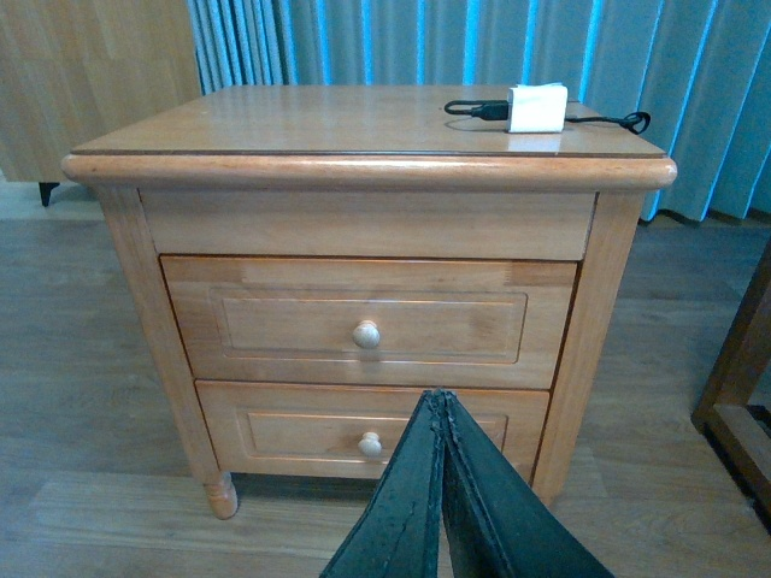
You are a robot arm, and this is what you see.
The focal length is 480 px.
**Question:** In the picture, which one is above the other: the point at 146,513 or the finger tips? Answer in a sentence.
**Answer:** In the picture, the finger tips are above the point at 146,513.

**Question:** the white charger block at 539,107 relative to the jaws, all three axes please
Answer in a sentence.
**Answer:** From the current fingertip position, the white charger block at 539,107 is reached by moving 123 mm to the right, 3 mm up and 365 mm forward.

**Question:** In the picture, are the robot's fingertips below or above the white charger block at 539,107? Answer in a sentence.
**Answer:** The robot's fingertips appear below the white charger block at 539,107 in the picture.

